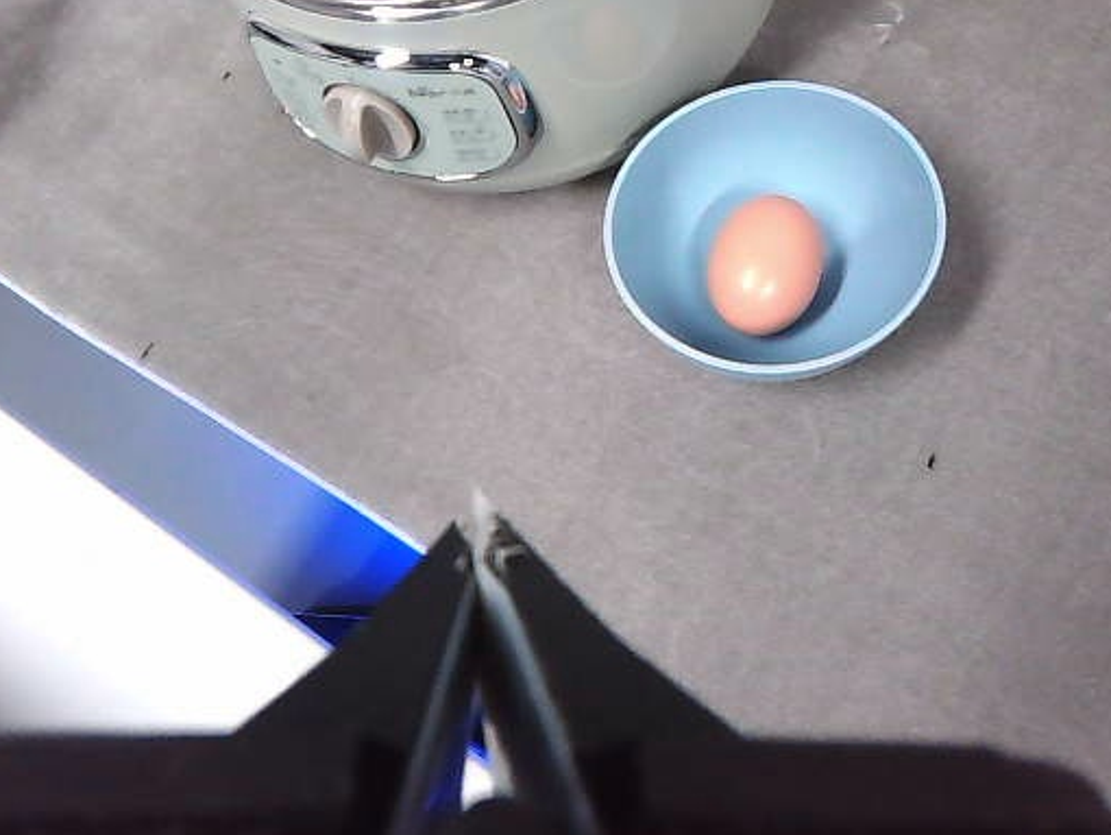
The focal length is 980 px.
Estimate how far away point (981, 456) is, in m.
0.367
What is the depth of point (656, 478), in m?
0.392
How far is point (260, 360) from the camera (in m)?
0.453
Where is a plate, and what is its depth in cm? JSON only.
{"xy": [876, 186], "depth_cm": 38.3}
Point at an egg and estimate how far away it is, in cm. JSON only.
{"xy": [765, 264], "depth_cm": 37.4}
